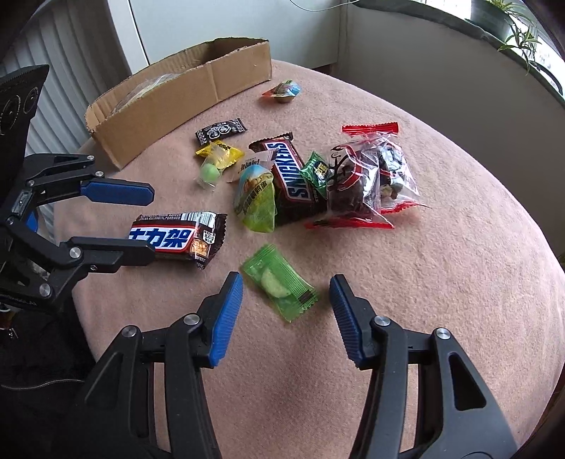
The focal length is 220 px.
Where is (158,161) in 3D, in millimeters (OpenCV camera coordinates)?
(-128, -63, 191)

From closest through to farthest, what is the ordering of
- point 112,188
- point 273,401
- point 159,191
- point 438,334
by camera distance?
1. point 438,334
2. point 273,401
3. point 112,188
4. point 159,191

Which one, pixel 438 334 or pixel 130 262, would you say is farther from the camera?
pixel 130 262

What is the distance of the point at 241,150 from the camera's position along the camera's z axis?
0.191 m

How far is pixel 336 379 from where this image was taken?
96 millimetres

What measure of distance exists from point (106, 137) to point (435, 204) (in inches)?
12.56

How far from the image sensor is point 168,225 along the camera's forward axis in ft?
0.425

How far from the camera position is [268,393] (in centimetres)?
9.4

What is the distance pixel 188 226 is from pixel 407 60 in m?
0.714

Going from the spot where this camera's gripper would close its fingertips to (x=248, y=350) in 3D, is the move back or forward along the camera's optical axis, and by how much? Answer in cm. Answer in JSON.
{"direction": "back", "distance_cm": 2.2}

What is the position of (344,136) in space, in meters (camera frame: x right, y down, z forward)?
(0.059, -0.085, 0.194)

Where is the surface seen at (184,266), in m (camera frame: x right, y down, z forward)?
(-0.067, 0.029, 0.135)

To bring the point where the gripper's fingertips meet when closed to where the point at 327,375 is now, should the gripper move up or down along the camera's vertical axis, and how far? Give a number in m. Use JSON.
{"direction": "down", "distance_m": 0.049}

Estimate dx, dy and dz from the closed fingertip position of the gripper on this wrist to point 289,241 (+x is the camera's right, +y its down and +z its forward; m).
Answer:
(0.003, -0.024, 0.013)

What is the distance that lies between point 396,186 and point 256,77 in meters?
0.240

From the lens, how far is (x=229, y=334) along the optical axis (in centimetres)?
8.7

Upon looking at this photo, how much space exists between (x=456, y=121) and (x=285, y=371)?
72.0 centimetres

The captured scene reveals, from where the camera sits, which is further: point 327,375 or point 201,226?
point 201,226

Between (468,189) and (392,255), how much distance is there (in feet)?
0.415

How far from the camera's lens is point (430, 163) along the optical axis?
174 millimetres

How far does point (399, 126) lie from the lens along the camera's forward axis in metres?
0.203

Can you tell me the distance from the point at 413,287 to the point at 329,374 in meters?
0.076

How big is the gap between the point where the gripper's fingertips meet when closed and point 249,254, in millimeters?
30

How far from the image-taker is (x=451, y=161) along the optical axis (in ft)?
0.573

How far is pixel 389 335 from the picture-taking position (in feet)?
0.213

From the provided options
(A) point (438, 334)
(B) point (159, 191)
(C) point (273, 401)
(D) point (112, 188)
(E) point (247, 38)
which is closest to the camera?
(A) point (438, 334)

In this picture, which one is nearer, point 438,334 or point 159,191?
point 438,334
